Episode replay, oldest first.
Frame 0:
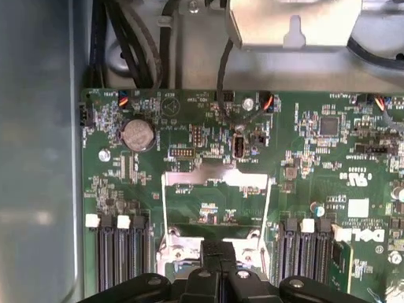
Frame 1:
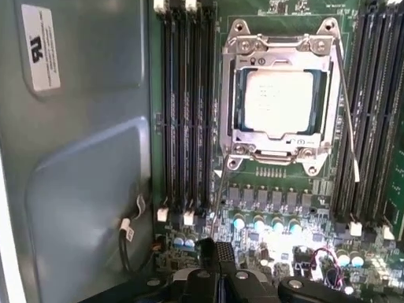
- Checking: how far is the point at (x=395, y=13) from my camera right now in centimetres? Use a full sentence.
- The scene depth at the point at (x=395, y=13) is 18.4 cm.
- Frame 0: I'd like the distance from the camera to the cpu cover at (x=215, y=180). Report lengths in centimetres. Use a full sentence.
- The cpu cover at (x=215, y=180) has a depth from the camera of 20.6 cm.
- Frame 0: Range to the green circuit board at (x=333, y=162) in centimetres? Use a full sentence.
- The distance from the camera to the green circuit board at (x=333, y=162) is 20.4 cm.
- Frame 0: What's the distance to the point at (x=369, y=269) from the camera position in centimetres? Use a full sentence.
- The estimated depth of the point at (x=369, y=269) from the camera is 21.0 cm.
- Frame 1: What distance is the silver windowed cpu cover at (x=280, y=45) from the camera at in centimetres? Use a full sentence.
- The silver windowed cpu cover at (x=280, y=45) has a depth from the camera of 19.9 cm.
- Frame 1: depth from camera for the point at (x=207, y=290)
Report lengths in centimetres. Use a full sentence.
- The scene depth at the point at (x=207, y=290) is 10.0 cm.
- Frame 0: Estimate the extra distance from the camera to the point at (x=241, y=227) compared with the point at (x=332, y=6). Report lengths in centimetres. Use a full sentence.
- The extra depth of the point at (x=241, y=227) over the point at (x=332, y=6) is 9.2 cm.
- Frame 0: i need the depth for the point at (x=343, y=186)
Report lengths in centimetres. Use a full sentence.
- The camera sees the point at (x=343, y=186) at a depth of 20.5 cm.
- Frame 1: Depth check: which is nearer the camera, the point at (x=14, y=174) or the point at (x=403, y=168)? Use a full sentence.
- Looking at the point at (x=14, y=174) and the point at (x=403, y=168), the camera sits closer to the point at (x=14, y=174).
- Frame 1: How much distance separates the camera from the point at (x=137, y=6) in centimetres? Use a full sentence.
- The z-distance from the camera to the point at (x=137, y=6) is 20.2 cm.
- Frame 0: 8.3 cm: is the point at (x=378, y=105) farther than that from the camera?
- Yes.
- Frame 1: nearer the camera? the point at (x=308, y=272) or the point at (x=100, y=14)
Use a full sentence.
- Depth-wise, of the point at (x=308, y=272) and the point at (x=100, y=14), the nearer is the point at (x=100, y=14).
